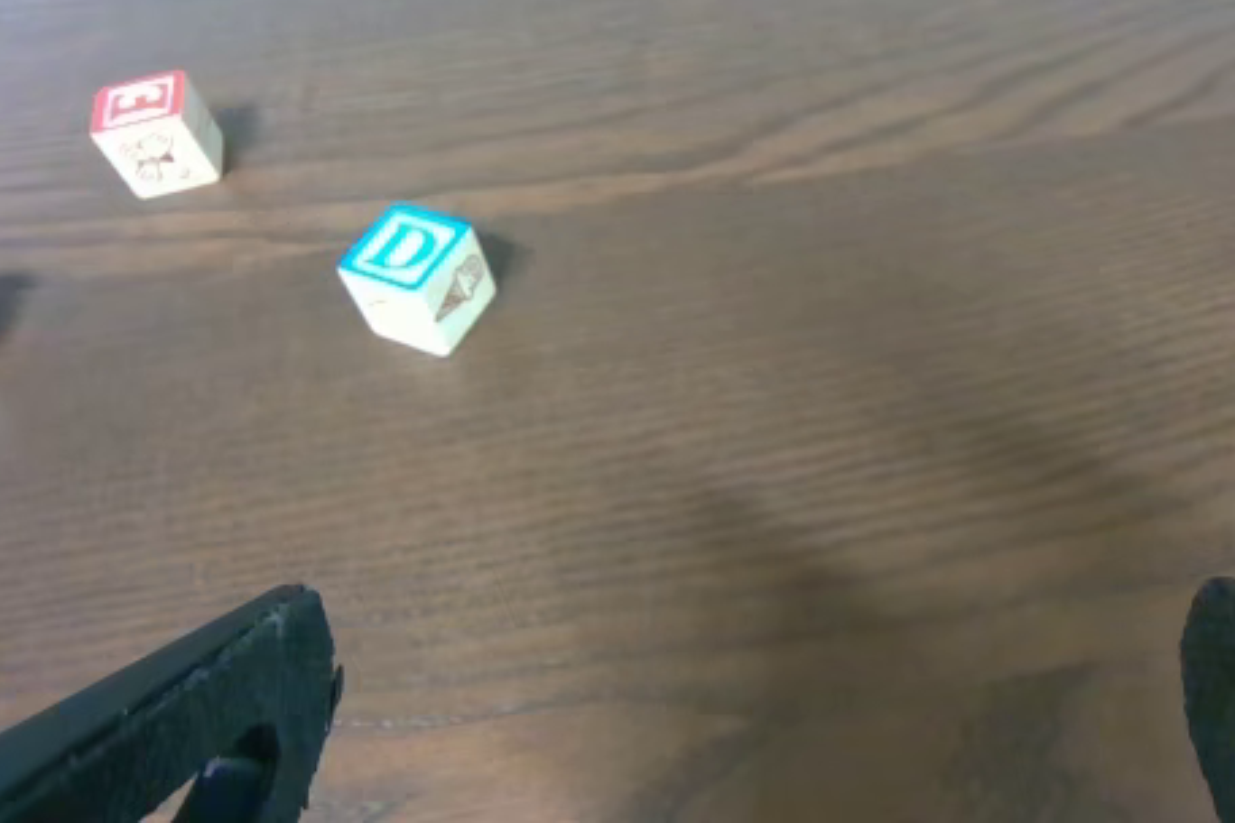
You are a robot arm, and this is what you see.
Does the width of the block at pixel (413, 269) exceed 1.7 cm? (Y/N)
Y

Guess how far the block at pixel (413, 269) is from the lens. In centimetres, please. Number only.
25.3

